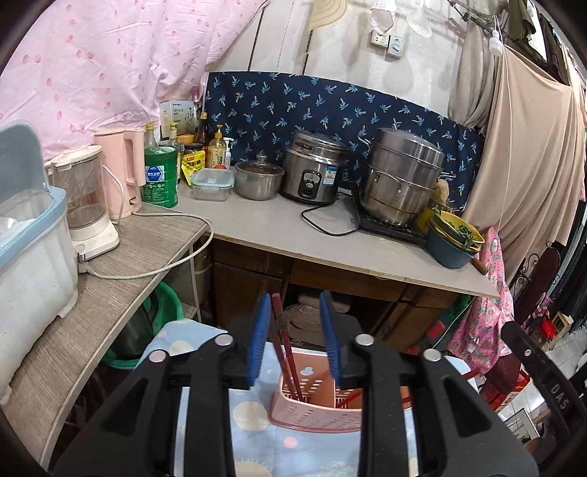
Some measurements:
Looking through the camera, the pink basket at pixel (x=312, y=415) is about 19.6 cm away.
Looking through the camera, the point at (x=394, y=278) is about 58.7 cm away.
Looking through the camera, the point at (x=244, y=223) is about 66.1 cm away.
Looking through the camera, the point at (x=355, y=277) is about 71.5 cm away.
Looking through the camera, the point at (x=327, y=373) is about 24.4 cm away.
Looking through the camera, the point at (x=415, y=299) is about 77.1 cm away.
